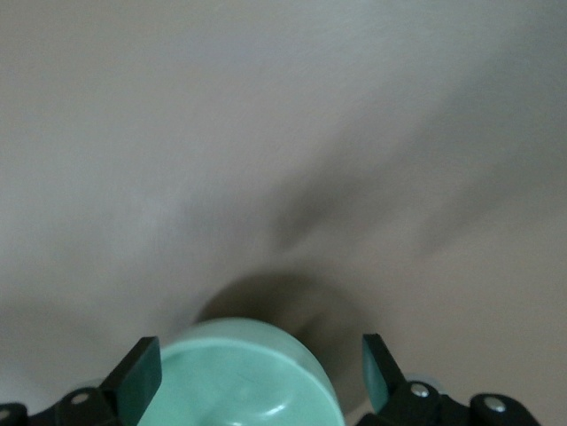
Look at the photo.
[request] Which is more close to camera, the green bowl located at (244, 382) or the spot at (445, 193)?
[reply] The spot at (445, 193) is closer to the camera.
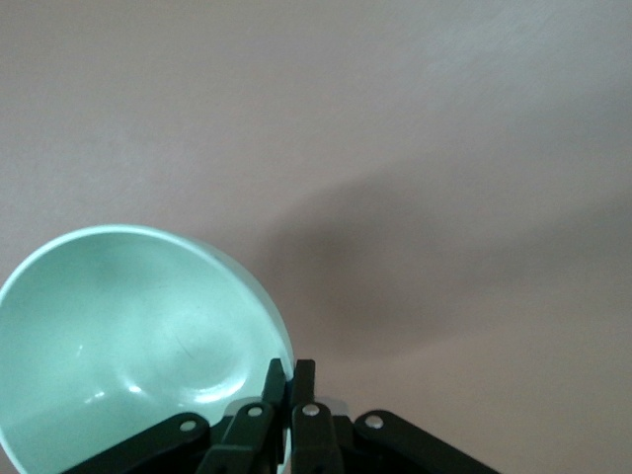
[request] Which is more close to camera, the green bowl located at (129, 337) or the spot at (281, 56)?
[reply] The green bowl located at (129, 337) is closer to the camera.
